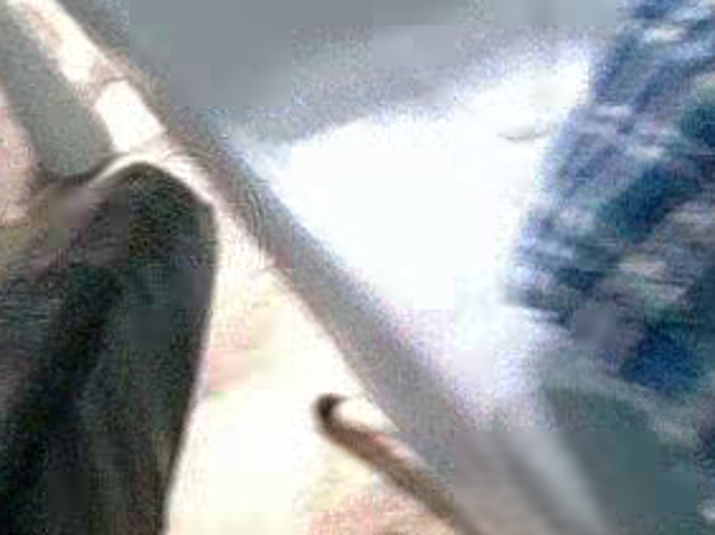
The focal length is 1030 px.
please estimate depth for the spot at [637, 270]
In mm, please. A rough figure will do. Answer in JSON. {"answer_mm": 136}
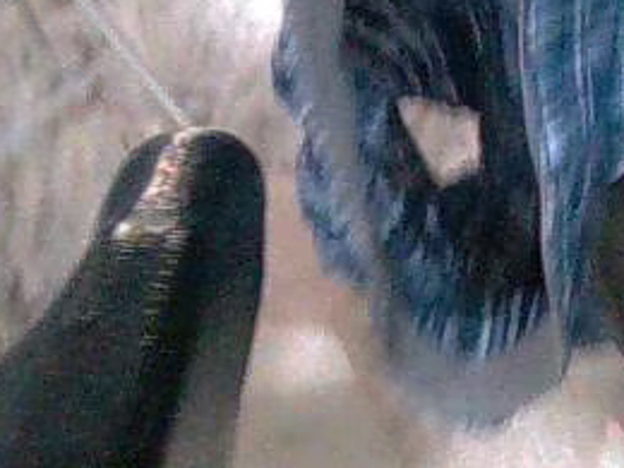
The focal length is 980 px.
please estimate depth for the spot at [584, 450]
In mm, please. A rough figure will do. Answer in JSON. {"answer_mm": 880}
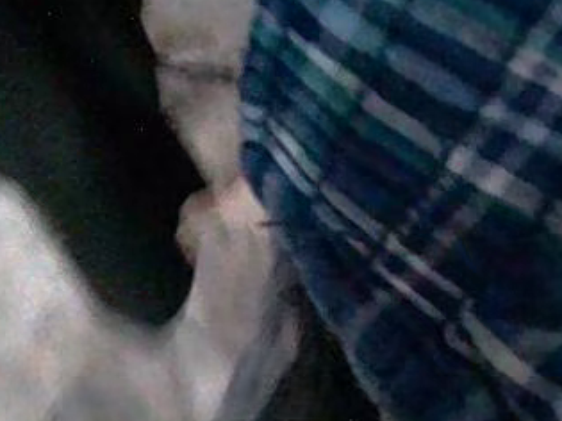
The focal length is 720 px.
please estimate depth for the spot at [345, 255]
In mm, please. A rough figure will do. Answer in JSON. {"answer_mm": 75}
